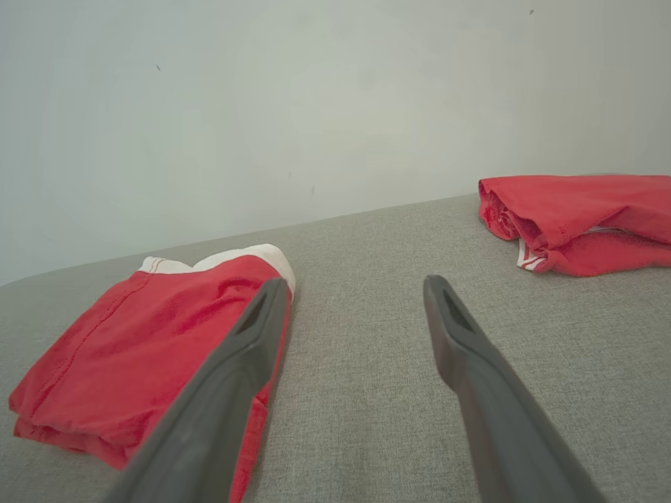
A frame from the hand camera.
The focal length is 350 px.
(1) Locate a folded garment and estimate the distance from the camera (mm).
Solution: column 129, row 350, 239 millimetres
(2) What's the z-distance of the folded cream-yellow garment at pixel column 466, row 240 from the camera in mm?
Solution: Not in the image
